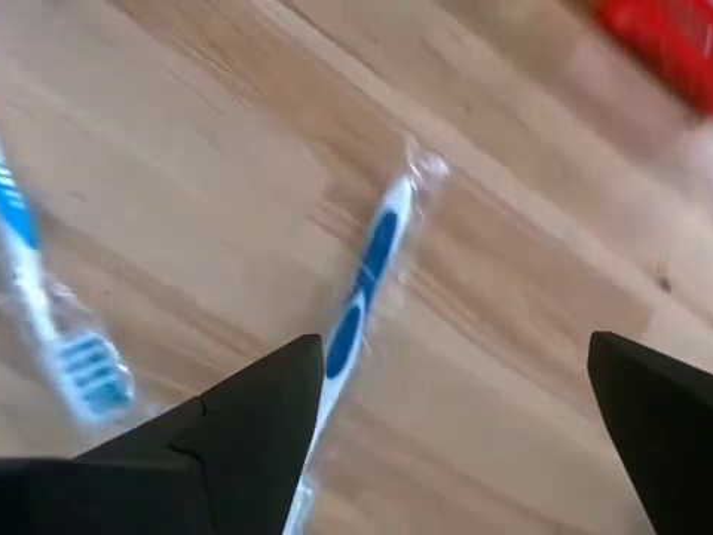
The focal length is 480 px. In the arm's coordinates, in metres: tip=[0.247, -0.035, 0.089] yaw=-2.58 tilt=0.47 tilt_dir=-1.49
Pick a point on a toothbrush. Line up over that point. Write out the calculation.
Toothbrush: at (80, 363)
Going straight down, the gripper lands at: (389, 322)
Offset right in the image: about -0.113 m
Offset up in the image: about -0.013 m
Image right, in the arm's axes = (cos(yaw), sin(yaw)) = (cos(-2.58), sin(-2.58)) = (-0.846, -0.533)
Image up, in the arm's axes = (-sin(yaw), cos(yaw)) = (0.533, -0.846)
Move = offset right * image right + offset up * image up = -0.113 * (-0.846, -0.533) + (-0.013) * (0.533, -0.846) = (0.089, 0.071) m
Target = tip + move = (0.247, -0.035) + (0.089, 0.071) = (0.336, 0.036) m
Length of the move = sqrt(0.089^2 + 0.071^2) = 0.114 m
Lined up to begin with (within 0.02 m)? 0.114 >= 0.02, so no
